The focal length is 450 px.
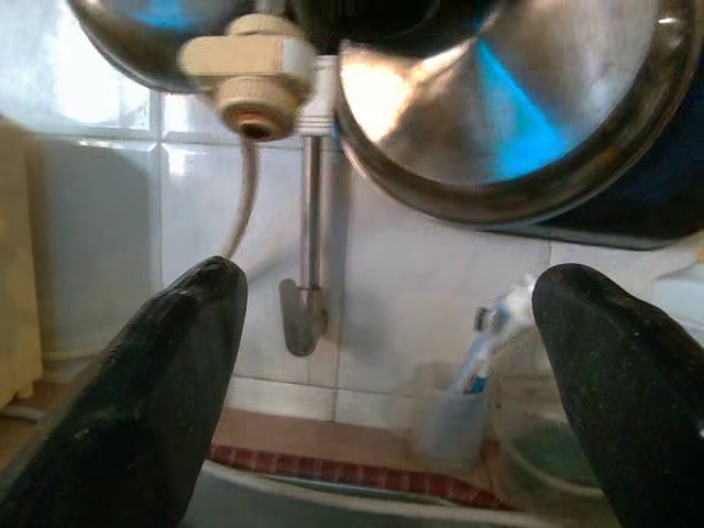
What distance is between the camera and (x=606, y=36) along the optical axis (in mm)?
288

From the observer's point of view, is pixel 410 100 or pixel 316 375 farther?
pixel 316 375

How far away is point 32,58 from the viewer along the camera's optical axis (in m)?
0.446

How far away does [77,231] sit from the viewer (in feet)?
1.527

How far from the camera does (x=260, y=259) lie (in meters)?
0.447

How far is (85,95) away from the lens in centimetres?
44.6

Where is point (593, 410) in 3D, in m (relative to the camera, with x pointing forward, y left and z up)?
(0.078, -0.043, -0.027)

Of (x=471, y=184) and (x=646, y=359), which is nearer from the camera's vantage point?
(x=646, y=359)

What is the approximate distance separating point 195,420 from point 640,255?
444 millimetres

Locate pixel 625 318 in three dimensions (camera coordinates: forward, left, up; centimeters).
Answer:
(7.4, -4.6, -1.0)

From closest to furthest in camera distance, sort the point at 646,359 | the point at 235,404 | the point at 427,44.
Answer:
the point at 646,359 < the point at 427,44 < the point at 235,404

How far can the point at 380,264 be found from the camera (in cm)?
43.4

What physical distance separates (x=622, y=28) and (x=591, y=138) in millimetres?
69

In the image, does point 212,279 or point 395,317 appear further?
point 395,317

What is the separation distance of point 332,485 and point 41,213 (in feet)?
1.330

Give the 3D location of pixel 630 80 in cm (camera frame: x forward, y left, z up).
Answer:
(28.8, -18.3, 11.6)

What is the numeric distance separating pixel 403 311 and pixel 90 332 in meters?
0.339

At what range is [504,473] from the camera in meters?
0.359

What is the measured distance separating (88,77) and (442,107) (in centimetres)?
35.7

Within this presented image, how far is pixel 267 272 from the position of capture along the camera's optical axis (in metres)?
0.448

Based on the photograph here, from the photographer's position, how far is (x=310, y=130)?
0.730ft

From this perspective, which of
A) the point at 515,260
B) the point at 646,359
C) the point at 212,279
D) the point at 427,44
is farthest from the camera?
the point at 515,260

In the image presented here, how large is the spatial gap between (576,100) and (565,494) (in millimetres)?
278
